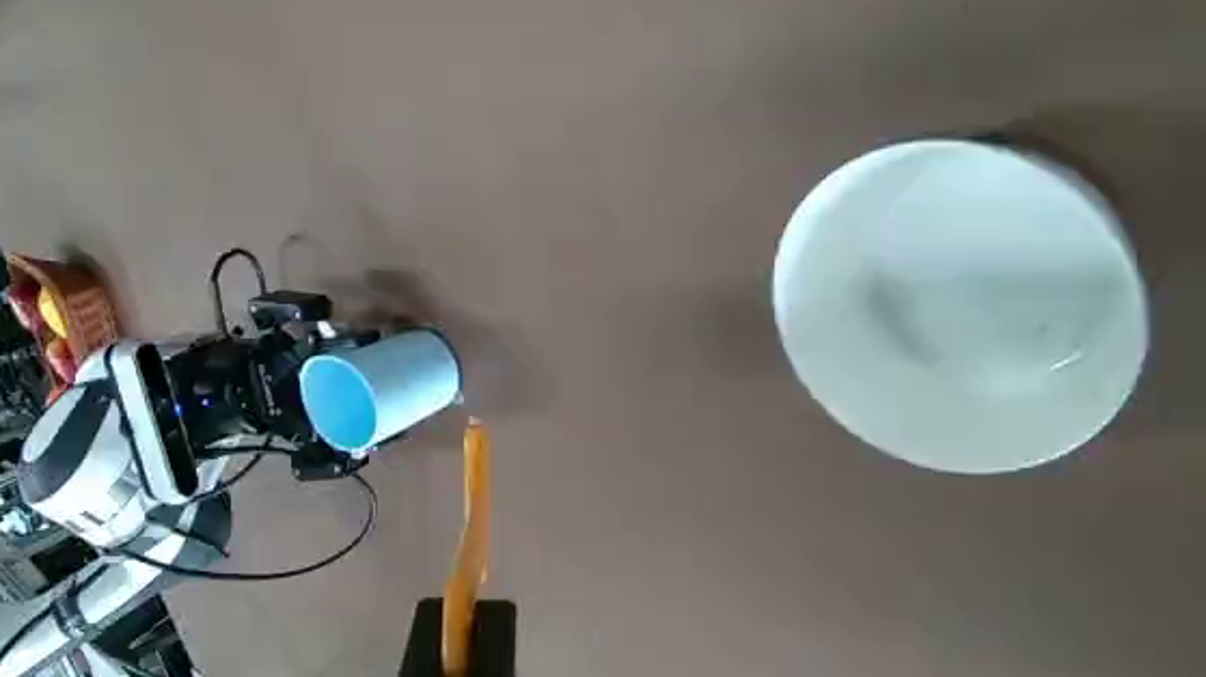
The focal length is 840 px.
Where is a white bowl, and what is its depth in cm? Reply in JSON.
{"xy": [963, 305], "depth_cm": 31.0}
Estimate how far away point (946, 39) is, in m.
0.289
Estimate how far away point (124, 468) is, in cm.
65.3
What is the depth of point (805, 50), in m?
0.326
